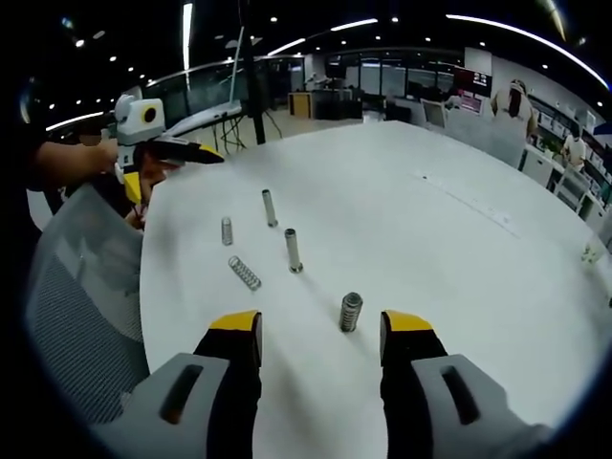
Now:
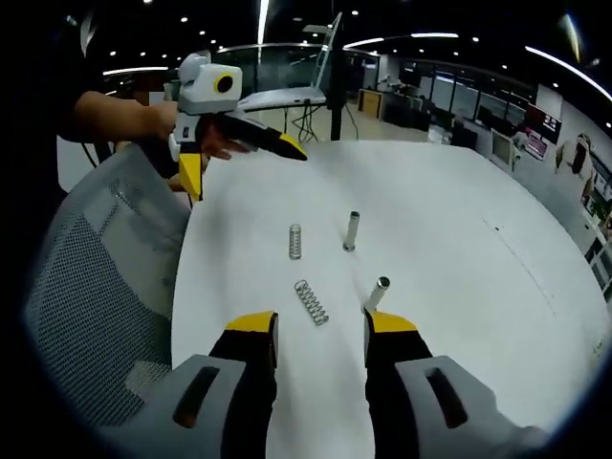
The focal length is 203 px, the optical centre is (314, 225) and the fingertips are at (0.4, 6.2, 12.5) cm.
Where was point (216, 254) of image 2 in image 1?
[167, 261]
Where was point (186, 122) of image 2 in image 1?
[125, 152]
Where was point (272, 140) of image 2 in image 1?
[194, 152]
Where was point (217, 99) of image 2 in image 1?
[146, 129]
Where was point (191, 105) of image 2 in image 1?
[127, 138]
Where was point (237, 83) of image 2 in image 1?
[159, 112]
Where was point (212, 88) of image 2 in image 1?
[141, 120]
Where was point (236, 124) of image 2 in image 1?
[165, 147]
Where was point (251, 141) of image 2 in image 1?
[178, 157]
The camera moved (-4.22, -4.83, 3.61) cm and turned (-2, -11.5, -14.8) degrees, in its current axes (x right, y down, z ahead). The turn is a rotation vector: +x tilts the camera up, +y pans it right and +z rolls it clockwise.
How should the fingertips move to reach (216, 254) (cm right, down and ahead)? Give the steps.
Match in image 1: (167, 261)
Lens distortion: too large to triangulate
Depth ~ 25.0 cm
Right of the camera ~ -13.2 cm
Down from the camera ~ 4.0 cm
From the fingertips = (right, down, depth) - fingertips = (-13.2, 4.0, 25.0) - (0.4, 6.2, 12.5) = (-13.6, -2.2, 12.5) cm
Would closing now pinch that exact spot? no
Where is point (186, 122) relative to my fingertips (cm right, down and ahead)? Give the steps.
Match in image 1: (125, 152)
Lens distortion: too large to triangulate
Depth ~ 18.0 cm
Right of the camera ~ -14.9 cm
Down from the camera ~ -12.0 cm
From the fingertips = (right, down, depth) - fingertips = (-14.9, -12.0, 18.0) - (0.4, 6.2, 12.5) = (-15.3, -18.2, 5.5) cm
Would closing now pinch that exact spot? no
